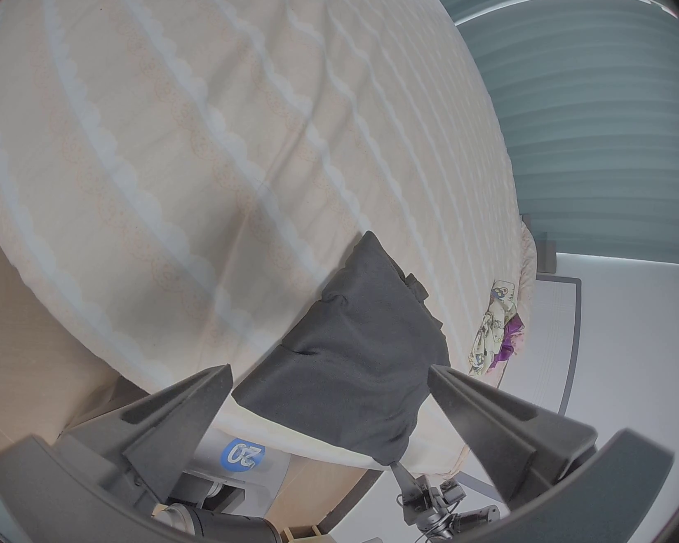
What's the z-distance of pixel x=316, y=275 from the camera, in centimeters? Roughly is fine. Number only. 18
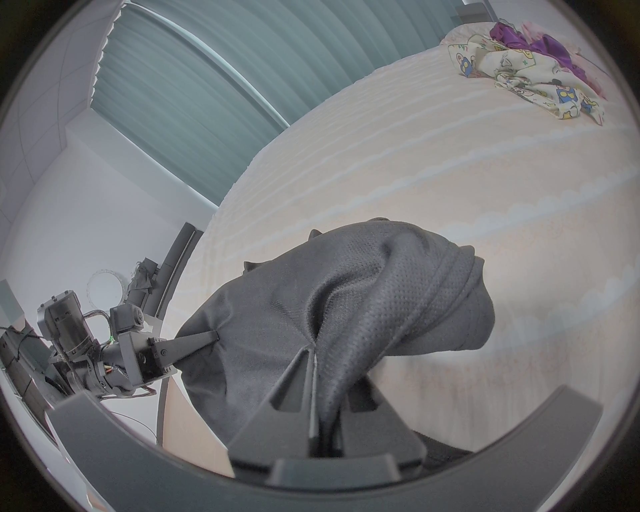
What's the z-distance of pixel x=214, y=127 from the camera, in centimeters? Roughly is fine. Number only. 124
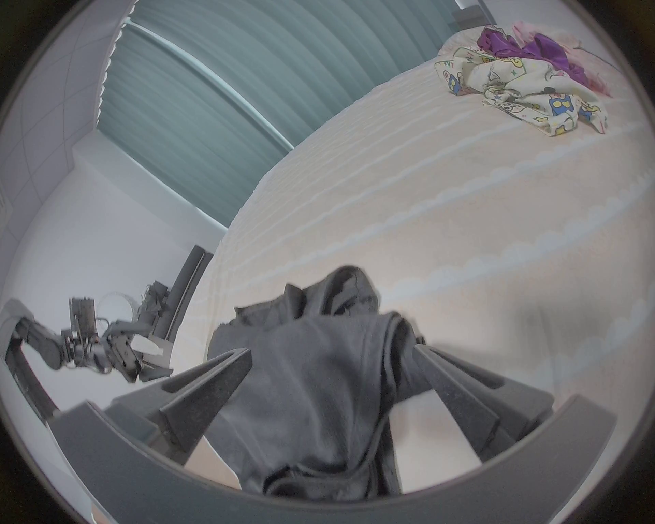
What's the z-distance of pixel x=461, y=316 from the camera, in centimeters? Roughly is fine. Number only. 9
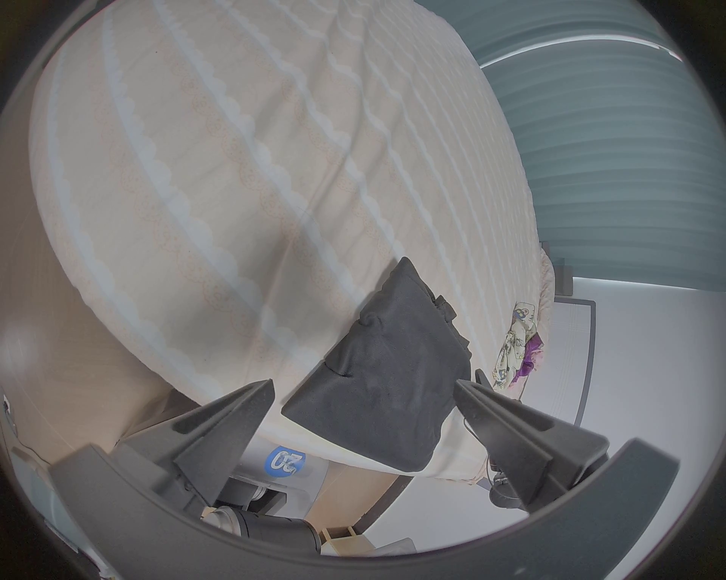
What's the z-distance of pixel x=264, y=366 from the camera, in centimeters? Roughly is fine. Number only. 14
